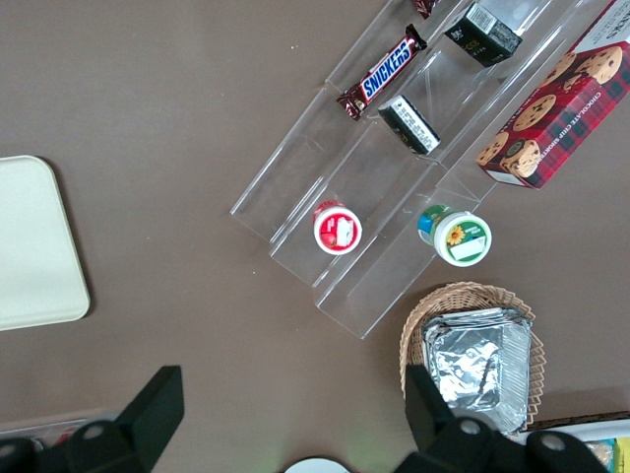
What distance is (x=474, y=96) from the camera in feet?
1.847

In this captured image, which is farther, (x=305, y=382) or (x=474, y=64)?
(x=305, y=382)

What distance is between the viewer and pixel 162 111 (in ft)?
1.828

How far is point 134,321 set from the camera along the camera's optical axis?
0.630m

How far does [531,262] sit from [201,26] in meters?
0.614

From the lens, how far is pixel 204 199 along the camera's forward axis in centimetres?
59.0

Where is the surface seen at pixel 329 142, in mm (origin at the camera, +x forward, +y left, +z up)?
(578, -12, 135)

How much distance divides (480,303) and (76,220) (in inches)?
24.96

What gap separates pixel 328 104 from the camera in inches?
22.22

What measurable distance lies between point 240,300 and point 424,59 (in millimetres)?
450

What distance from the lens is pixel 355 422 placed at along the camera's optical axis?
0.689 metres

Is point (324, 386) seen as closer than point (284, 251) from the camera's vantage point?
No

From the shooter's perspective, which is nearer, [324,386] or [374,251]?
[374,251]

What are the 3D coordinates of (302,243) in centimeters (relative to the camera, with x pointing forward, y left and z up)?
(59.7, 2.8, -1.6)

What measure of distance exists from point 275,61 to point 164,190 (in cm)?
24.7

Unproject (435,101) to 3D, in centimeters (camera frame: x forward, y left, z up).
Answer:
(56.9, -16.6, 19.3)

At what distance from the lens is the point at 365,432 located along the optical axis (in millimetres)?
694

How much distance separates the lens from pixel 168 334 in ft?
2.093

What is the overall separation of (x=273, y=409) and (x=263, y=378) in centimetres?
6.1

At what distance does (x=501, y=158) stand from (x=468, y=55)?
0.789 feet

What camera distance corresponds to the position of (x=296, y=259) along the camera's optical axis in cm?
60.8
